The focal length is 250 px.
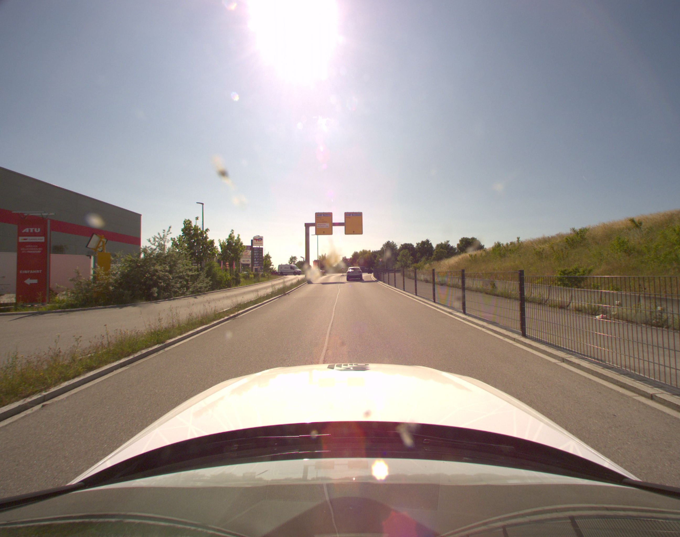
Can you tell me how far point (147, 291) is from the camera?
12.4 meters

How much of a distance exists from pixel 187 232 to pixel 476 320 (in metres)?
19.3

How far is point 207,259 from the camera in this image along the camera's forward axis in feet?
64.3

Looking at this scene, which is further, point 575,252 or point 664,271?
point 575,252

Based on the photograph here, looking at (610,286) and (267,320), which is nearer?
(267,320)

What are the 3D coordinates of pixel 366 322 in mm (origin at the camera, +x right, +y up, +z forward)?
(600, -1532, 7171)

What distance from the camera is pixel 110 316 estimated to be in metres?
8.90

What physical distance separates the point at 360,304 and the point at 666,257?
44.4ft

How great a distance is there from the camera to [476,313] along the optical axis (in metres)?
8.03

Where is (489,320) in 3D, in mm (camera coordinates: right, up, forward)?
(3706, -1353, 6495)

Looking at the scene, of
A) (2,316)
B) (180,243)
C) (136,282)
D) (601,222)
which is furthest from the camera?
(601,222)

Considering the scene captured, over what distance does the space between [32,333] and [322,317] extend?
24.1 ft

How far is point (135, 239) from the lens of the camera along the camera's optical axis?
1278 inches

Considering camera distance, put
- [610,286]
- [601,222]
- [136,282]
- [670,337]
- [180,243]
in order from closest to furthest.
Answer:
[670,337], [610,286], [136,282], [180,243], [601,222]

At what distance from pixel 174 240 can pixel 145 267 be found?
651cm

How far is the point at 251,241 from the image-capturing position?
35.4 meters

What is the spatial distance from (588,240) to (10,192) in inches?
1697

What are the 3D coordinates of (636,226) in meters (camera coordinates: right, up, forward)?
(17.63, 2.44, 15.37)

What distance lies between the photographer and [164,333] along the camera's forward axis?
18.6 ft

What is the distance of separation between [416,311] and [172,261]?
544 inches

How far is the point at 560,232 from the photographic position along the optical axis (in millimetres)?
25798

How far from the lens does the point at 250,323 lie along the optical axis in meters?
7.45

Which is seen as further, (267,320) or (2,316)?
(2,316)
